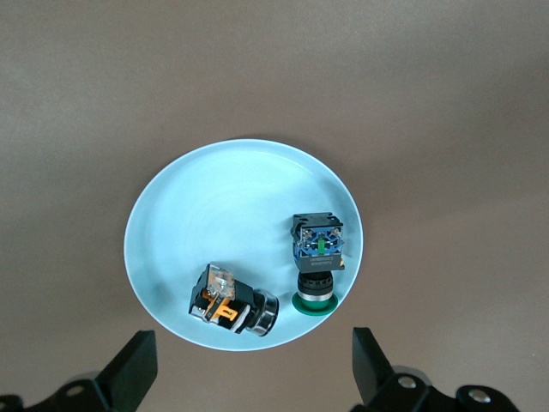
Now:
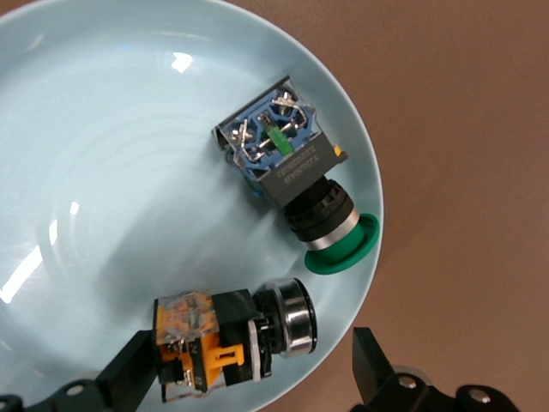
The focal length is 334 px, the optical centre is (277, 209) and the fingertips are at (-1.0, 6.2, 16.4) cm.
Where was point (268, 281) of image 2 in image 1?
[263, 290]
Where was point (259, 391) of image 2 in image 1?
[227, 338]
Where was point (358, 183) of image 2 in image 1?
[341, 280]
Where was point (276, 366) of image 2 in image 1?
[243, 332]
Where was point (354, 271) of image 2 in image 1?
[309, 318]
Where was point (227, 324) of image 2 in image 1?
[238, 299]
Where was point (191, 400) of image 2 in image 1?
[200, 320]
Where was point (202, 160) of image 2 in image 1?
[280, 224]
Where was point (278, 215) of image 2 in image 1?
[294, 268]
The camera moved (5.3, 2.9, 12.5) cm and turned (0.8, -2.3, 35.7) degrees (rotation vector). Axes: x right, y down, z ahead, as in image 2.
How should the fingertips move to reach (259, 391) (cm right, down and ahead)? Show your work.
Match in image 1: (227, 338)
Lens distortion: small
Corrected for the turn = (227, 338) rotated by (-0.8, 2.3, -35.7) degrees = (326, 344)
Shift in x = 326 − 259 = 67 px
Pixels from centre = 326 − 277 = 49 px
Depth = (focal length × move right − pixels from centre × move ahead) / shift = (334 × 5.3 − 49 × 12.5) / 67 = (1770.2 − 612.5) / 67 = 1157.7 / 67 = 17.3 cm
Right of the camera = (x − centre x) × depth / focal length = (259 − 277) × 17.3 / 334 = -0.9 cm
Down from the camera = (y − centre y) × depth / focal length = (391 − 209) × 17.3 / 334 = 9.4 cm
From the fingertips = (right, down, depth) − fingertips = (-0.9, 9.4, 17.3) − (-1.0, 6.2, 16.4) = (0.1, 3.2, 0.9) cm
Would the fingertips close on that exact spot? no
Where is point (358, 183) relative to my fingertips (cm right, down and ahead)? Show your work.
Match in image 1: (341, 280)
Lens distortion: small
Corrected for the turn = (341, 280) rotated by (-0.8, 2.3, -35.7) degrees = (386, 230)
Shift in y = 230 − 183 = 47 px
Pixels from centre = 230 − 209 = 21 px
Depth = (focal length × move down − pixels from centre × move ahead) / shift = (334 × 2.9 − 21 × 12.5) / 47 = (968.6 − 262.5) / 47 = 706.1 / 47 = 15.0 cm
Right of the camera = (x − centre x) × depth / focal length = (358 − 277) × 15.0 / 334 = 3.6 cm
Down from the camera = (y − centre y) × depth / focal length = (183 − 209) × 15.0 / 334 = -1.2 cm
From the fingertips = (right, down, depth) − fingertips = (3.6, -1.2, 15.0) − (-1.0, 6.2, 16.4) = (4.6, -7.4, -1.4) cm
Would the fingertips close on that exact spot? no
